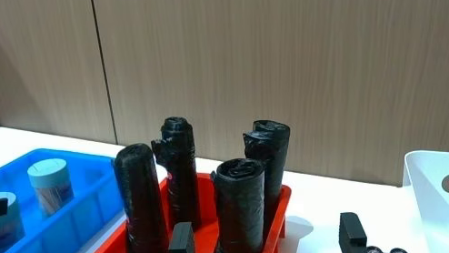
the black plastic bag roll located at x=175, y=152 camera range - 45 cm.
